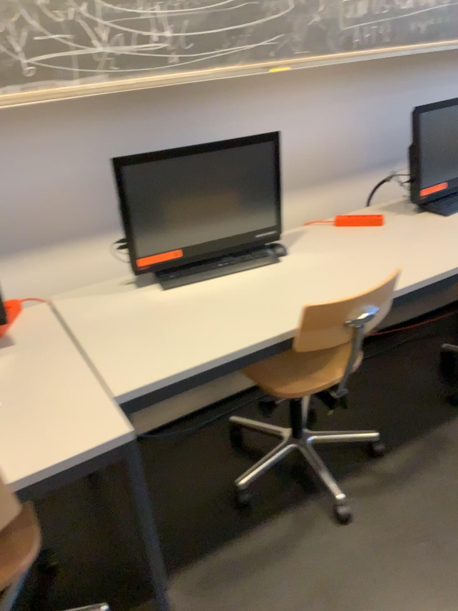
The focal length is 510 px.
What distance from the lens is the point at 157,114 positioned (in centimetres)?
193

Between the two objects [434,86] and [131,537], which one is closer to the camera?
[131,537]

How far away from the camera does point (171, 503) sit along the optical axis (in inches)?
71.5

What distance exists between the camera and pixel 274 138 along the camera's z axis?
177 centimetres

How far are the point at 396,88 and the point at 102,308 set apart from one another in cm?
179

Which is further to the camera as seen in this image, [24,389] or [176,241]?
[176,241]

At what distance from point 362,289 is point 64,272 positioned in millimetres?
1106

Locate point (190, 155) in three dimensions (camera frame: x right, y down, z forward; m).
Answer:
(-0.12, -0.46, 1.65)

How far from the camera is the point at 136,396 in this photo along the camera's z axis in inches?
48.4

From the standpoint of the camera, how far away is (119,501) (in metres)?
1.85

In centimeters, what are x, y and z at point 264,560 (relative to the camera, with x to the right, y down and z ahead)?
(11, 81, 159)

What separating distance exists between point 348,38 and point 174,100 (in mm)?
702

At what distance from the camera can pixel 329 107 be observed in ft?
7.57

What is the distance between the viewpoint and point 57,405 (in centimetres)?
118

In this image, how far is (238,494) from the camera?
1829mm

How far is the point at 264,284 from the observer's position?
170cm

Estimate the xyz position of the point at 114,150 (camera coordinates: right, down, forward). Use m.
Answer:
(-0.42, -0.55, 1.89)

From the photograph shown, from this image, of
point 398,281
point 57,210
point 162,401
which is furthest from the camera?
point 162,401

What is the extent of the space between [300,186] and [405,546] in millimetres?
1533

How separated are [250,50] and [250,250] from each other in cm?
69

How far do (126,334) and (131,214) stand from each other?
1.43 ft

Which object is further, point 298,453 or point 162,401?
point 162,401

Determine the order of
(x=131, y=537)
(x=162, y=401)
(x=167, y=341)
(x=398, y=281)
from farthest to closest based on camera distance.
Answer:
1. (x=162, y=401)
2. (x=131, y=537)
3. (x=398, y=281)
4. (x=167, y=341)
